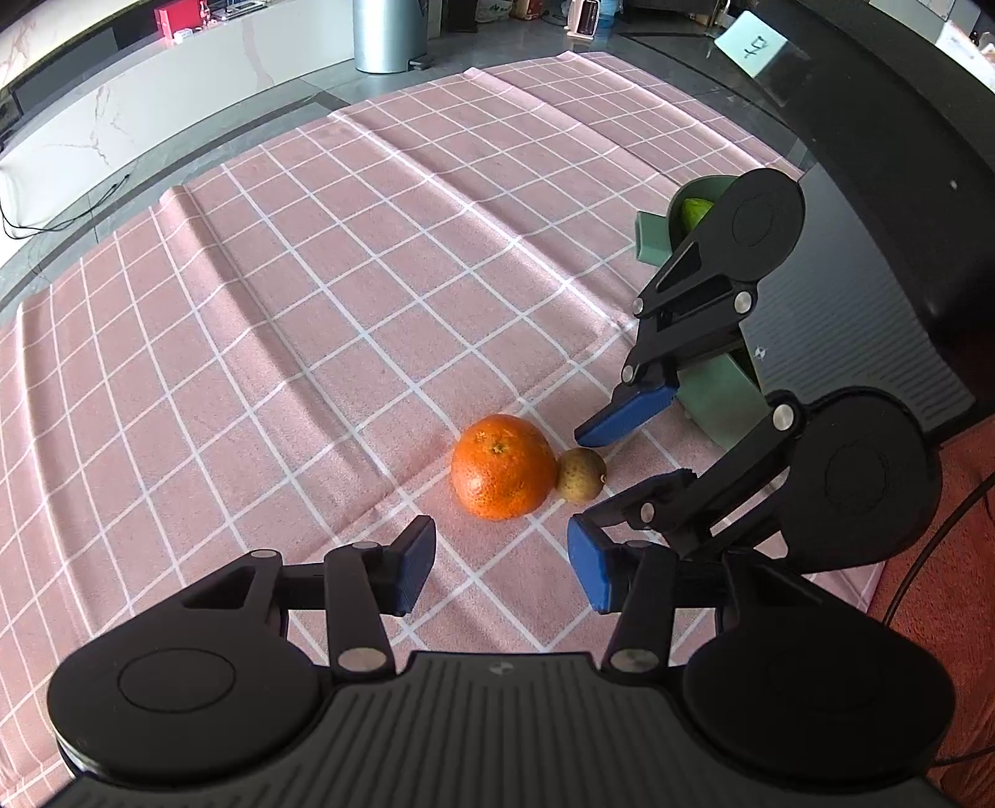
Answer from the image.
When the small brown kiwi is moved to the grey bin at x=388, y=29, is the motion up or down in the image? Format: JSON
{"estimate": "up"}
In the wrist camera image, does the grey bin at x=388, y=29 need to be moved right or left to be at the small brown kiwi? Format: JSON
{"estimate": "right"}
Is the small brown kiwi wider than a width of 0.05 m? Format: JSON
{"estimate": false}
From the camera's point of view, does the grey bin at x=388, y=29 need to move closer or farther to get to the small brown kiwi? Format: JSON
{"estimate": "closer"}
